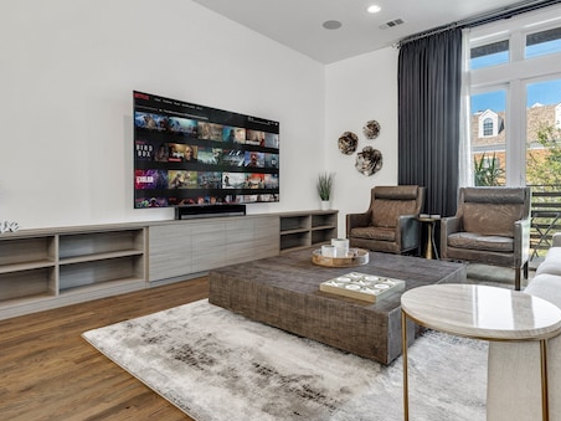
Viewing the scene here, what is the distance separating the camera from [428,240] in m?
4.14

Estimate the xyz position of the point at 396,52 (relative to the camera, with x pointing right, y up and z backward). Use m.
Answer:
(1.69, 2.28, -4.78)

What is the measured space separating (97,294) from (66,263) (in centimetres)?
35

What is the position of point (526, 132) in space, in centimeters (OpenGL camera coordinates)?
(296, 94, -384)

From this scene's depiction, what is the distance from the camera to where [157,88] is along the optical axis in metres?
3.69

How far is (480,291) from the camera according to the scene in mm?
1090

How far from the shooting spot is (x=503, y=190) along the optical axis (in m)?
3.55

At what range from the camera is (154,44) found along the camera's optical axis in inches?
144

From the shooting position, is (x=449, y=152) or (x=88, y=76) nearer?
(x=88, y=76)

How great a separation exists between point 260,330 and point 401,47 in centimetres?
428

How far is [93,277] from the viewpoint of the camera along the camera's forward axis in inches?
131

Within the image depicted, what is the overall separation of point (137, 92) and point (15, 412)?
2.58 metres

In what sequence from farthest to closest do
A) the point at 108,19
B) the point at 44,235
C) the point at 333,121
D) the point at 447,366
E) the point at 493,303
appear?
the point at 333,121 → the point at 108,19 → the point at 44,235 → the point at 447,366 → the point at 493,303

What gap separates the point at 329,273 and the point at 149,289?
73.2 inches

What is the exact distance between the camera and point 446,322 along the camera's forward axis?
0.84 m

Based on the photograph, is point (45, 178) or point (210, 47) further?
point (210, 47)

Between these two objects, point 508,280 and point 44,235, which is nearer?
point 44,235

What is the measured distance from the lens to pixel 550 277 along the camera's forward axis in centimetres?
171

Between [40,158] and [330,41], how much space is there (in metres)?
3.73

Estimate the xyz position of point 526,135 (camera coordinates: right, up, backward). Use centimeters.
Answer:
(296, 89, -384)

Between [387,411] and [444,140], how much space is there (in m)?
3.71

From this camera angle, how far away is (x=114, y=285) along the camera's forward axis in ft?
10.6

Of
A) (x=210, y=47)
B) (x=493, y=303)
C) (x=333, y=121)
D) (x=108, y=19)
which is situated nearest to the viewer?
(x=493, y=303)
